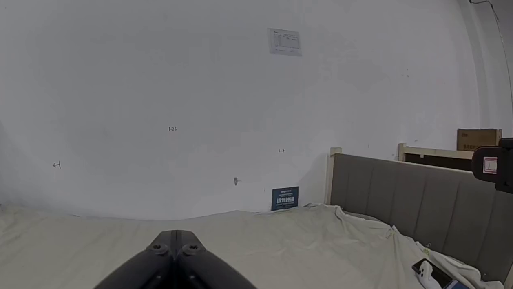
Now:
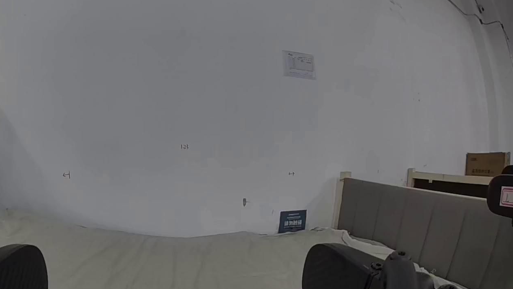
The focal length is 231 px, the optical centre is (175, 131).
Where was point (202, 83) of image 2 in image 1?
[187, 65]
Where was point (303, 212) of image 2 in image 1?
[295, 189]
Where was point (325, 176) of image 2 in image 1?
[315, 152]
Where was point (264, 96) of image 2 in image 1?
[251, 75]
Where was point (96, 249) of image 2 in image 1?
[91, 236]
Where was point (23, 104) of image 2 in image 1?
[9, 97]
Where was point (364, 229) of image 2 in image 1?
[357, 204]
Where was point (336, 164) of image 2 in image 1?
[326, 140]
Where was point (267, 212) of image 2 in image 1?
[259, 190]
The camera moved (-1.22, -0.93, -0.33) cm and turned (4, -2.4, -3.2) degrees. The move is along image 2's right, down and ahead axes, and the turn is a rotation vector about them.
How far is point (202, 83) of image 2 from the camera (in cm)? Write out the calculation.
Match in image 1: (187, 65)
Lens distortion: small
Without the rotation = (187, 65) rotated by (-4, 2.4, 3.2) degrees = (200, 83)
Parallax in x = 200 - 202 = -2 px, too small to triangulate
Depth by eye ≈ 121.6 cm
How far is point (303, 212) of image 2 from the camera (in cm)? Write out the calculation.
Match in image 1: (295, 189)
Lens distortion: too large to triangulate
Depth by eye ≈ 116.6 cm
